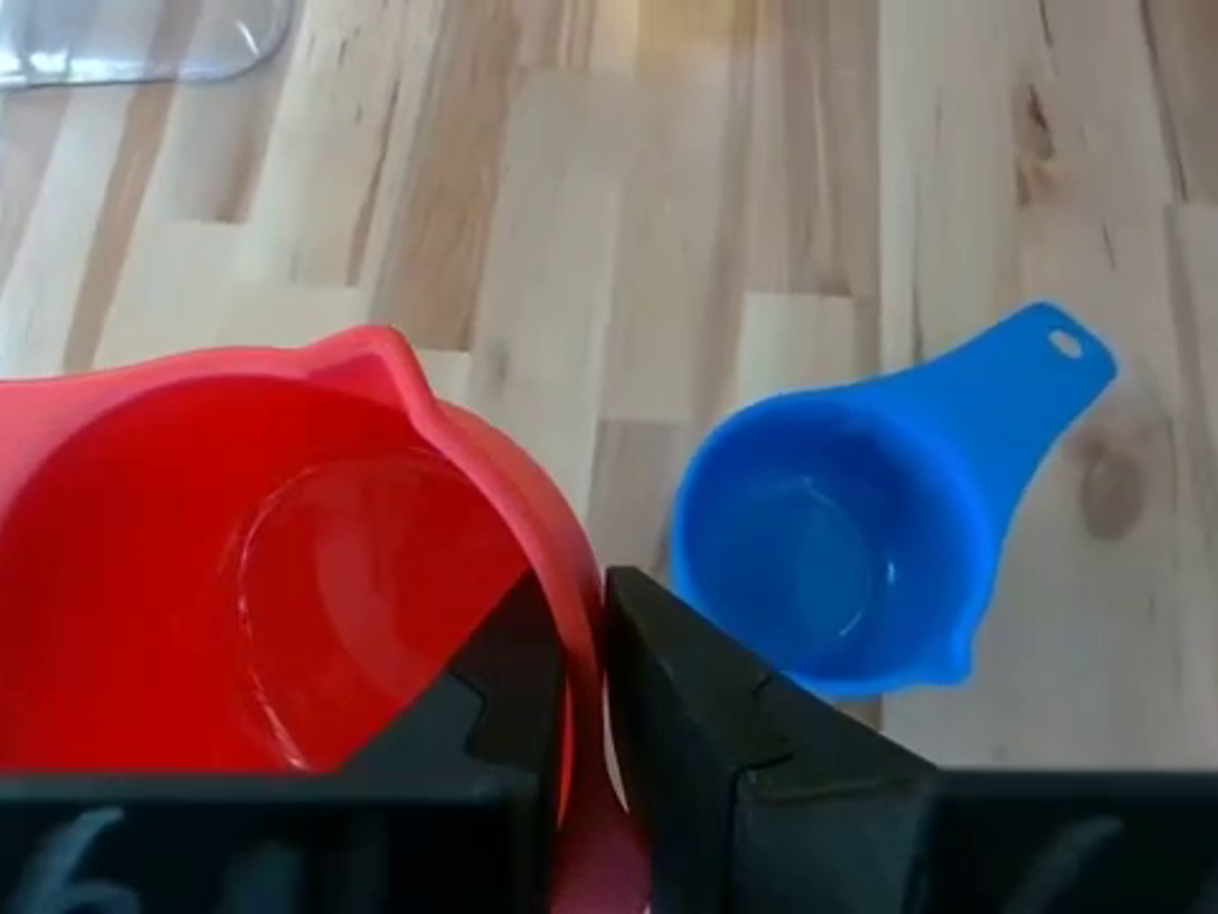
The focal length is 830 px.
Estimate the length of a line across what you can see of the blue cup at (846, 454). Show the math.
Real size ≈ 6.8 cm
Opposite edges: (748, 406), (1005, 533)
Apparent size = sqrt((1005 - 748)^2 + (533 - 406)^2) = 287 px
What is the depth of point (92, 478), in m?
0.107
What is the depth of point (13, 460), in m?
0.102
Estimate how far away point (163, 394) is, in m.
0.102
